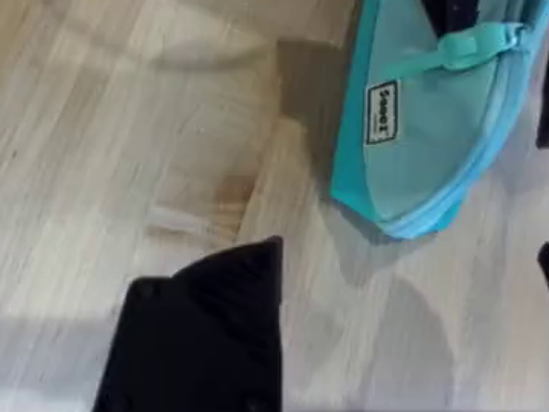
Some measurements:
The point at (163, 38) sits 31.4 centimetres from the camera.
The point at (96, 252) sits 27.3 centimetres from the camera.
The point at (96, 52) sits 30.2 centimetres from the camera.
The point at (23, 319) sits 25.7 centimetres from the camera.
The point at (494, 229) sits 33.6 centimetres from the camera.
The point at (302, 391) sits 28.0 centimetres from the camera.
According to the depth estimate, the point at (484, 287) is 32.3 centimetres from the camera.
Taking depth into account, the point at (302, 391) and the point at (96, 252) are 12.4 centimetres apart.
